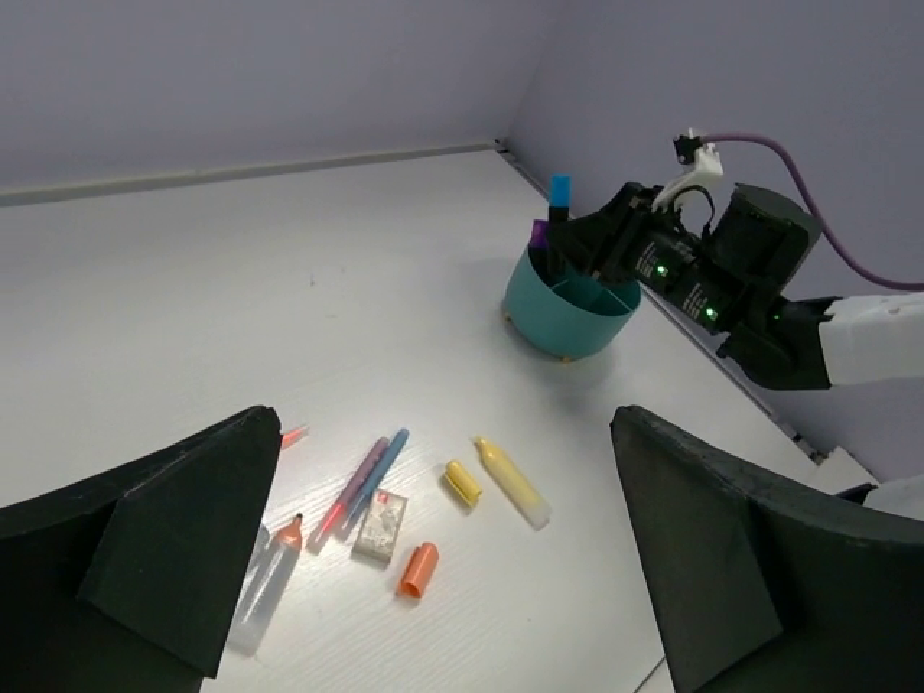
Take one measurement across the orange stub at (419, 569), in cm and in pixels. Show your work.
Actual span ≈ 4.2 cm
Opposite edges: (408, 595), (431, 543)
Span in pixels = √((431 - 408)² + (595 - 543)²) = 57 px
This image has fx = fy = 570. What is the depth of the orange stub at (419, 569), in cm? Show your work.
Distance = focal length × actual span / span in pixels = 570 × 4.2 / 57 = 42.0 cm
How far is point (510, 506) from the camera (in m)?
0.530
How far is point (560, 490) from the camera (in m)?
0.561
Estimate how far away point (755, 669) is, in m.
0.080
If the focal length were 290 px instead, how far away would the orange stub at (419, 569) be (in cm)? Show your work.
Distance = focal length × actual span / span in pixels = 290 × 4.2 / 57 = 21.4 cm
